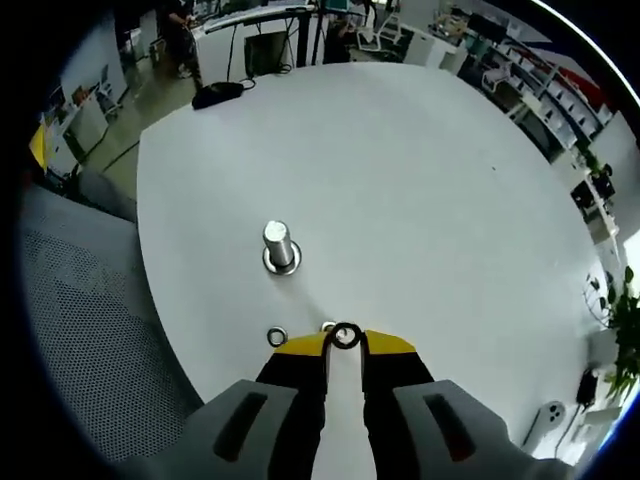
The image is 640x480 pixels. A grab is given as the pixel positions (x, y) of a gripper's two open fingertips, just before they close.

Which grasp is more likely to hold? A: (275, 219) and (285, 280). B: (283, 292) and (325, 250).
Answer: A

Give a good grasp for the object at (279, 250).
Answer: [[278, 217], [282, 283]]

